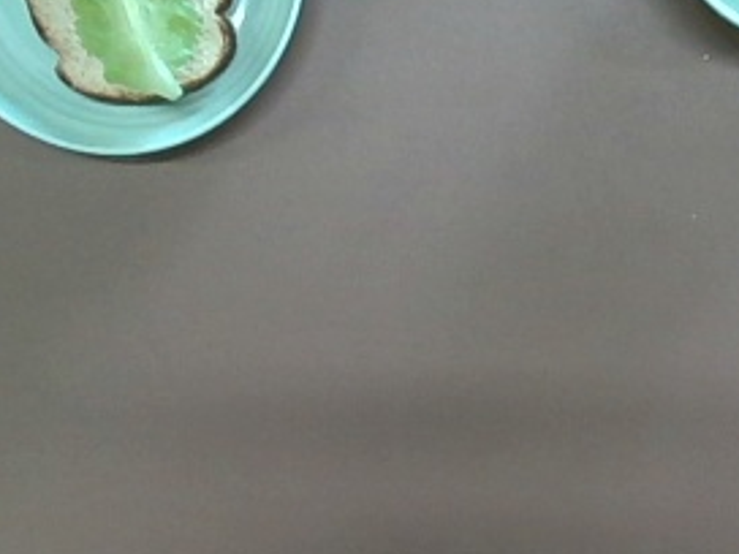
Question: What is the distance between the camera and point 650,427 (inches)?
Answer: ~21.8 inches

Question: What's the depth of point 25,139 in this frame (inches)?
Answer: ~23.5 inches

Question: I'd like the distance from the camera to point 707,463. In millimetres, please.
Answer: ~550 millimetres

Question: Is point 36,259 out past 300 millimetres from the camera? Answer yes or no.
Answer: Yes

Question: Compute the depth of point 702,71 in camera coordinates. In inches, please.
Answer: ~21.1 inches

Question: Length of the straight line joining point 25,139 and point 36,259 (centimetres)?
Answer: ~6.3 centimetres

